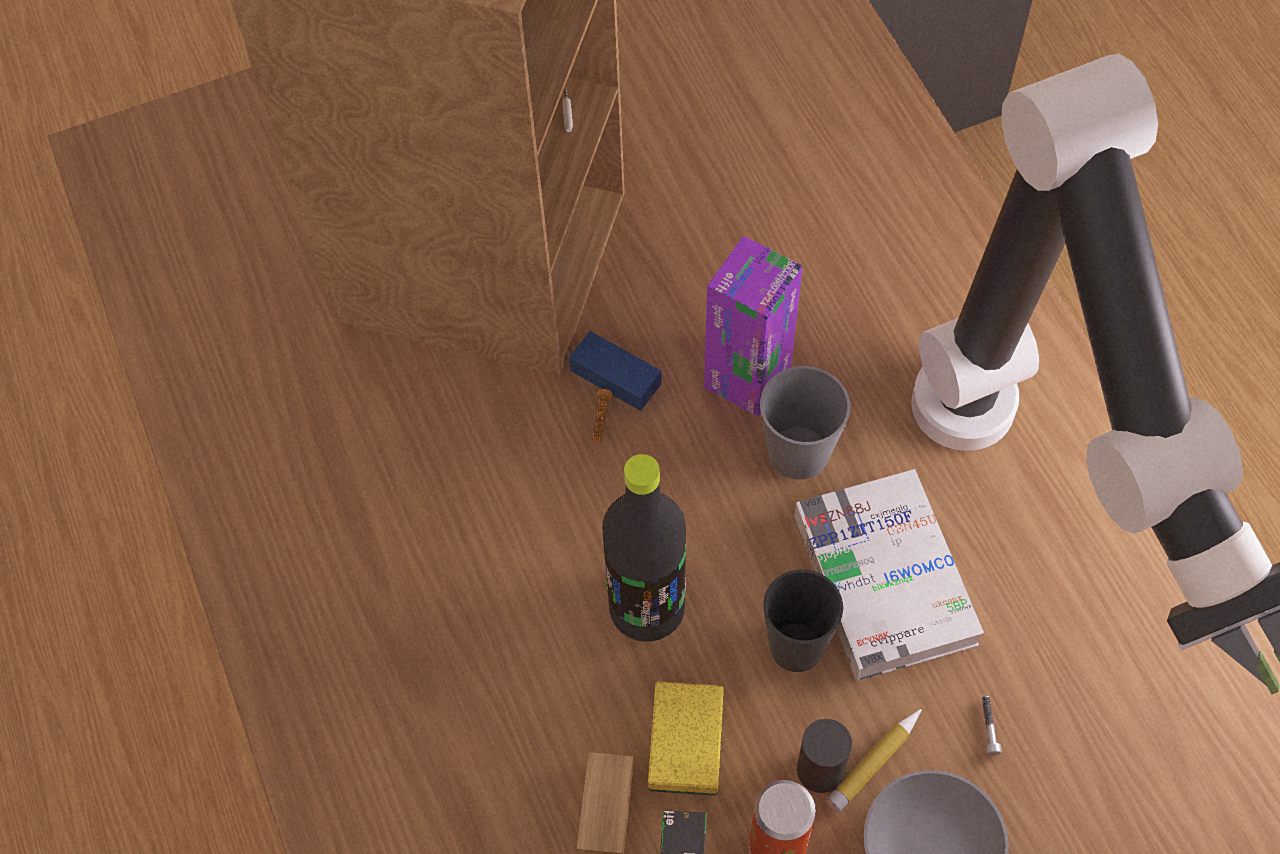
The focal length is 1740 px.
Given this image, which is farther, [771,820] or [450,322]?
[450,322]

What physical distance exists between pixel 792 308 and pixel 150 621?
119.3 centimetres

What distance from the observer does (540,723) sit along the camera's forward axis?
168.5cm

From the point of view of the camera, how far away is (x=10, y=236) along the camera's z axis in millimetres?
2800

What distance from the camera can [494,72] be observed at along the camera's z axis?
1443 mm

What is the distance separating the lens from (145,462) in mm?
2601

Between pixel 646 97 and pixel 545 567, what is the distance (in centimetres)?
61.0

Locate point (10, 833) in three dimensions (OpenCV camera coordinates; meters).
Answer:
(-0.845, 0.546, 2.337)

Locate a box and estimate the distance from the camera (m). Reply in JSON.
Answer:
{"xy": [750, 322], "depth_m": 1.692}

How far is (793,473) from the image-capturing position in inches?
70.47

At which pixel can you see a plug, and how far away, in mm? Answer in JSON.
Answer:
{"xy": [567, 112], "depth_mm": 1784}

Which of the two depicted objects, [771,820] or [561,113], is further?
[561,113]

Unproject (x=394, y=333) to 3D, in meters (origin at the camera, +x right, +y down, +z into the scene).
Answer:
(-0.267, -0.102, 1.893)

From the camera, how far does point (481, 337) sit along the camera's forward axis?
1.85 metres

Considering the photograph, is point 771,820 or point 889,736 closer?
point 771,820

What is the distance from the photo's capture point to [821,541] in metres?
1.74

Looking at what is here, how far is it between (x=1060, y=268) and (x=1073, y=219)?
1.41 meters

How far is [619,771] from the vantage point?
5.341 ft

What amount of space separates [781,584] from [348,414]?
0.52 m
